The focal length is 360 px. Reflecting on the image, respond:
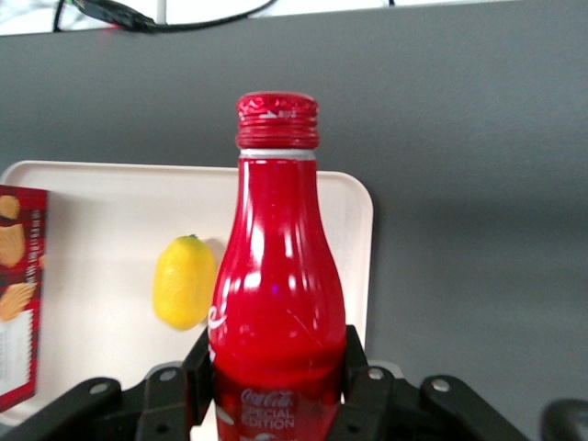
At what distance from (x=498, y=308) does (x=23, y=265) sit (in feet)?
1.435

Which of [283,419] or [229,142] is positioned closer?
[283,419]

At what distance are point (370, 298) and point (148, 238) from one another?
0.218 metres

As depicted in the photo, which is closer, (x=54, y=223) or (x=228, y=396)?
(x=228, y=396)

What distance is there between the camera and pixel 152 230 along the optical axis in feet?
1.126

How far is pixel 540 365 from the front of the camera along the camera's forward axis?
0.292 meters

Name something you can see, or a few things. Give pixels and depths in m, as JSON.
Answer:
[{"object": "coke bottle", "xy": [276, 285], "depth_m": 0.107}]

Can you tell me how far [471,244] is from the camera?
0.304 m

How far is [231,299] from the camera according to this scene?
0.364ft

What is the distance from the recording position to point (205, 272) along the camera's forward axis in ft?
0.966

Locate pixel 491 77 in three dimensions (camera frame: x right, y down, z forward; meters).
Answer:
(0.168, -0.125, 0.305)

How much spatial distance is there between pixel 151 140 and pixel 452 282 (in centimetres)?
31.2

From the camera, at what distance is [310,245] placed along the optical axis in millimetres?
111

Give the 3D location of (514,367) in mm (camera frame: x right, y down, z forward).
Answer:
(182, 123, 295)

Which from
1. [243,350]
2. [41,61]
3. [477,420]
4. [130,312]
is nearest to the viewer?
[477,420]

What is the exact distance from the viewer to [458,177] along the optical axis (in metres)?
0.307

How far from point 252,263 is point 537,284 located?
0.287 meters

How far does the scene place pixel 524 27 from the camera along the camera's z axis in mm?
303
